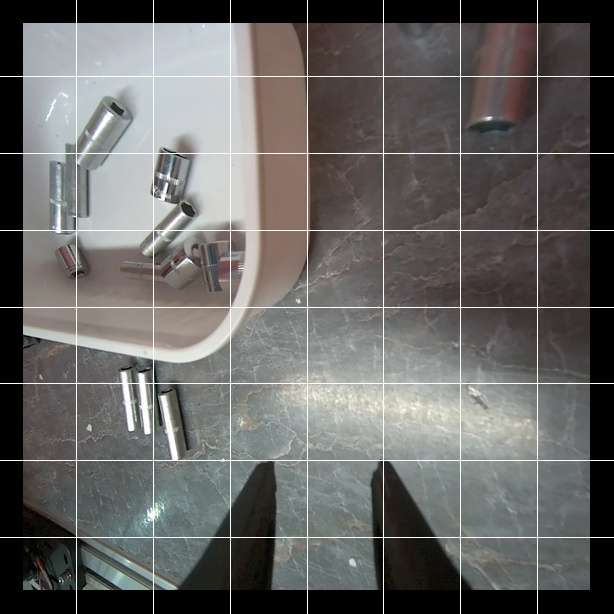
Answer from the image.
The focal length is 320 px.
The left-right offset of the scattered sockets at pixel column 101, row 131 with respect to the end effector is 146 mm to the left.
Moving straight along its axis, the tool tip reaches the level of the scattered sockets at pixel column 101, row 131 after 173 mm.
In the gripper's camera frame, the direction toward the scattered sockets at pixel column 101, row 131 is up.
